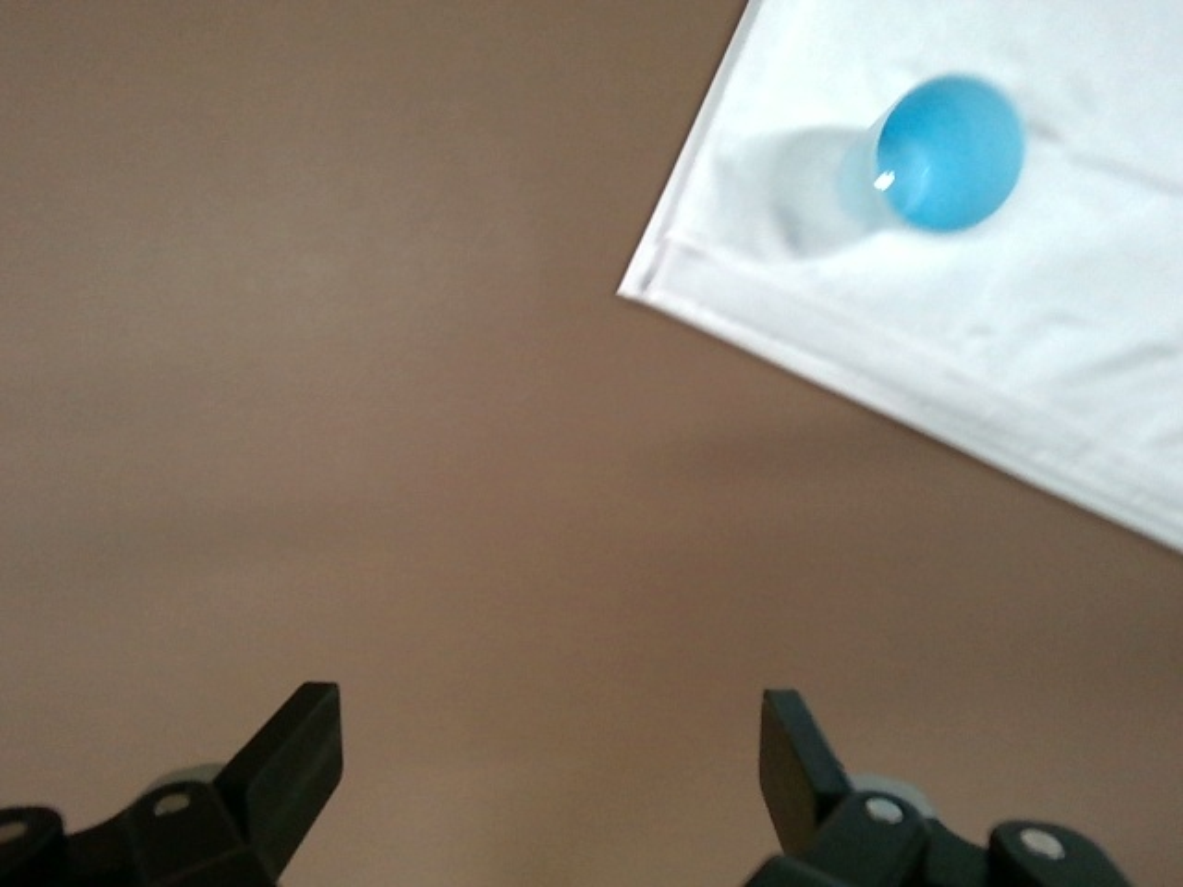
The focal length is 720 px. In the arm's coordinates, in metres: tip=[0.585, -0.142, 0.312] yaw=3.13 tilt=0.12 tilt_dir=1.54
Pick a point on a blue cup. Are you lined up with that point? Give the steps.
Blue cup: at (947, 146)
Where the gripper would land: (583, 448)
Gap right in the picture: about 0.214 m
Gap up in the picture: about 0.179 m
Picture right, in the arm's axes = (cos(yaw), sin(yaw)) = (cos(3.13), sin(3.13)) = (-1.000, 0.012)
Picture up, in the arm's axes = (-sin(yaw), cos(yaw)) = (-0.012, -1.000)
Move = gap right * picture right + gap up * picture up = 0.214 * (-1.000, 0.012) + 0.179 * (-0.012, -1.000) = (-0.216, -0.176) m
Goal = tip + move = (0.585, -0.142) + (-0.216, -0.176) = (0.369, -0.318) m
Length of the move = sqrt((-0.216)^2 + (-0.176)^2) = 0.279 m
Lined up (within 0.02 m)? 0.279 >= 0.02, so no
